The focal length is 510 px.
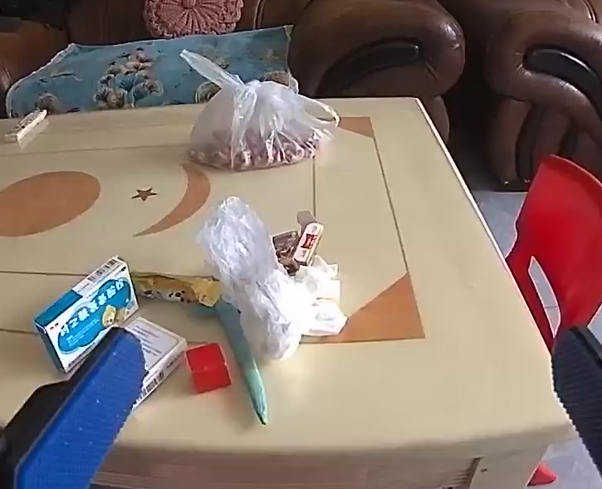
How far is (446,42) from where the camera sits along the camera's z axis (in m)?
1.271

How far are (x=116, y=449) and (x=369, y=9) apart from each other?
1.243 m

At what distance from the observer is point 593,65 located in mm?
1288

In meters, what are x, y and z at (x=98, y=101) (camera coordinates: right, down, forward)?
(-0.608, -0.406, 1.388)

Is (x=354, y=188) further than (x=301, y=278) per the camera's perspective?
Yes

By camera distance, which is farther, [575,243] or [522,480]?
[575,243]

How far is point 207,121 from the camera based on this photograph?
0.770m

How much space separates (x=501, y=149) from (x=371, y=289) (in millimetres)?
1150

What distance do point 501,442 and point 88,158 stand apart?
2.508ft

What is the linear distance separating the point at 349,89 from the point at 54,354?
45.23 inches

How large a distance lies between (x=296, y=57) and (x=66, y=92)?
715mm

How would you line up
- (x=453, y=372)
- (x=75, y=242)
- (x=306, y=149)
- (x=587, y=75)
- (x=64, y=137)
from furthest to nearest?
1. (x=587, y=75)
2. (x=64, y=137)
3. (x=306, y=149)
4. (x=75, y=242)
5. (x=453, y=372)

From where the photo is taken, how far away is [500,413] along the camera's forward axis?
1.266 feet

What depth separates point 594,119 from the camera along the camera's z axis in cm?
138.9

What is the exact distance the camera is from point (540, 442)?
376 mm

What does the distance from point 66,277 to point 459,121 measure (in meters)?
1.417

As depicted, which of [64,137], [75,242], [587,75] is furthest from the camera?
[587,75]

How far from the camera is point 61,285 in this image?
1.807 ft

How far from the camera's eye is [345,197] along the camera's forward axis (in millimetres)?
686

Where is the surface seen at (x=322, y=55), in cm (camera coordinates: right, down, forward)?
(5.5, -51.8, 133.5)

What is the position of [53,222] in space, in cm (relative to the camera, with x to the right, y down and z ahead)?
(-34.9, -2.3, 66.0)

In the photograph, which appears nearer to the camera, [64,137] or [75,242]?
[75,242]

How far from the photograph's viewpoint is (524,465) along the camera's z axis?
418 millimetres
